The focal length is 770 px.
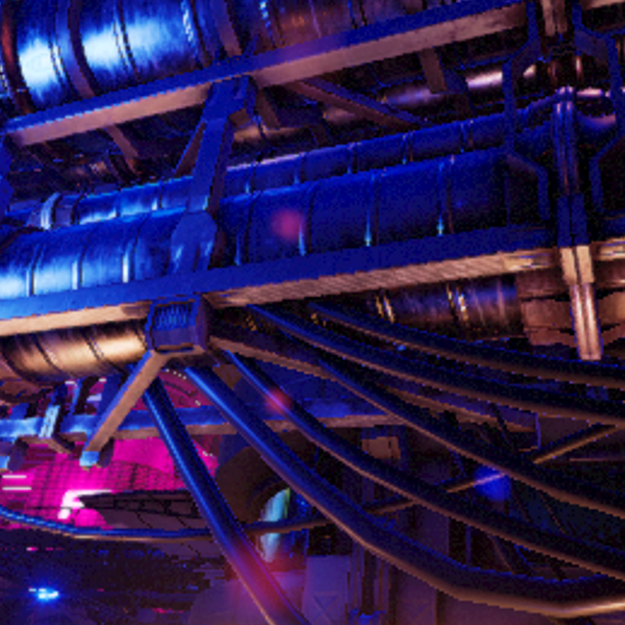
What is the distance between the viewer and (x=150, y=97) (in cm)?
657

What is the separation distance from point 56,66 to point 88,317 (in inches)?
117

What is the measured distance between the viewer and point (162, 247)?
587 cm

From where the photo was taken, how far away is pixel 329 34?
21.1ft

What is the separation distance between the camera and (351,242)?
5305mm

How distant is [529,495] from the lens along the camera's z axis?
337 inches

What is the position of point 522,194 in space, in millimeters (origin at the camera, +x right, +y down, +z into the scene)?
(1292, -735, 4872)

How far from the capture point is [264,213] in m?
5.67

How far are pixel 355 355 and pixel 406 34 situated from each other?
8.39 ft

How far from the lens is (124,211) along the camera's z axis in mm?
7525

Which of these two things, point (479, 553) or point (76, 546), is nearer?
point (479, 553)

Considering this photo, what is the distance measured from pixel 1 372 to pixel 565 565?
19.3ft

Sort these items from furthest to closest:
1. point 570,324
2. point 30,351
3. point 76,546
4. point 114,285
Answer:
point 76,546
point 30,351
point 114,285
point 570,324

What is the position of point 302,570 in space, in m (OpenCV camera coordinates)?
(-0.12, 2.72, 8.09)

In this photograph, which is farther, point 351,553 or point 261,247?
point 351,553

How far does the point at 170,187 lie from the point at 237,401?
8.23ft

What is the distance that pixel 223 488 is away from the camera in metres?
11.1

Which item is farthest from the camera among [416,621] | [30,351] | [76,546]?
[76,546]

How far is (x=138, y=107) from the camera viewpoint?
6.68 m

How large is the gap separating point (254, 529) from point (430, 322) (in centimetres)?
196

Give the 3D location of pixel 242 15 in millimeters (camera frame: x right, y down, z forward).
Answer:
(-604, -2489, 6501)

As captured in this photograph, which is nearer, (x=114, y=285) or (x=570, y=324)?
(x=570, y=324)

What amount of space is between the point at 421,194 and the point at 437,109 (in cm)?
319
